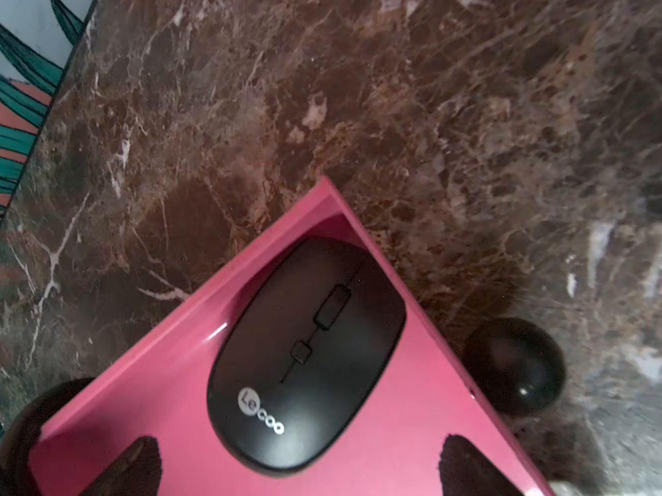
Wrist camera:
Imagine a barrier running down the left edge of the frame. Which would be nearer to it sideways, the scroll wheel or the glossy black ball?
[A] the scroll wheel
[B] the glossy black ball
A
Suppose the image were accidentally flipped horizontally. Would the scroll wheel then show up to the left or right of the glossy black ball?
[A] right
[B] left
A
